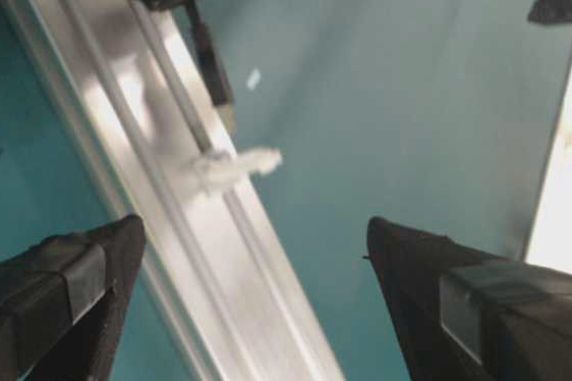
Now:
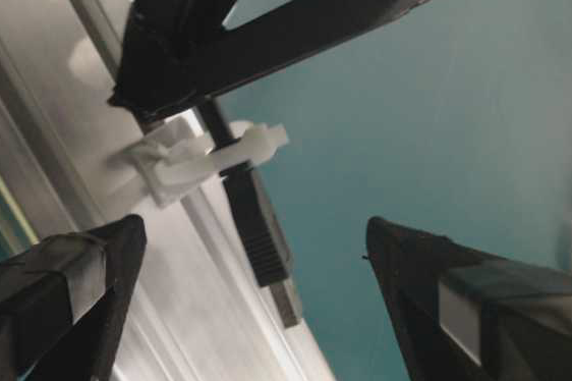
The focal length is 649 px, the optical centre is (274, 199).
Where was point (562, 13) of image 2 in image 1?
[510, 85]
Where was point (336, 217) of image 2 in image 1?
[323, 222]
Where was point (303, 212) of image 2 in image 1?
[300, 216]
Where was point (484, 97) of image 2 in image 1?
[441, 145]
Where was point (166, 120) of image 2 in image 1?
[214, 145]
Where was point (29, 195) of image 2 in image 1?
[134, 183]
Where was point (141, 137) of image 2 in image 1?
[199, 154]
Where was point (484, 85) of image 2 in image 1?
[442, 136]
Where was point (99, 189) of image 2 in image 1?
[173, 184]
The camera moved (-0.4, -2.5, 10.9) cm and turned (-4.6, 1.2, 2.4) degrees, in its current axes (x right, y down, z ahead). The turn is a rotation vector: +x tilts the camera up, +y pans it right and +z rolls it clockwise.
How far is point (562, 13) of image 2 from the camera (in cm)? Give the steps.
Match in image 1: (510, 85)
Lens distortion: small
With the camera's turn undone = (510, 85) rotated by (4.6, -1.2, -2.4) degrees = (493, 22)
Shift in x = 493 - 562 = -69 px
Pixels from centre = 493 - 274 = 219 px
Depth = (focal length * move right - pixels from centre * move ahead) / shift = (649 * (-0.4) - 219 * 10.9) / (-69) = (-259.6 - 2387.1) / (-69) = -2646.7 / (-69) = 38.4 cm
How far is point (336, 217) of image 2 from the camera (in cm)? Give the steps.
Match in image 1: (323, 222)
Lens distortion: small
With the camera's turn undone = (323, 222) rotated by (4.6, -1.2, -2.4) degrees = (309, 168)
Shift in y = 168 - 217 = -49 px
Pixels from centre = 168 - 199 = -31 px
Depth = (focal length * move down - pixels from centre * move ahead) / shift = (649 * (-2.5) - (-31) * 10.9) / (-49) = (-1622.5 - (-337.9)) / (-49) = -1284.6 / (-49) = 26.2 cm
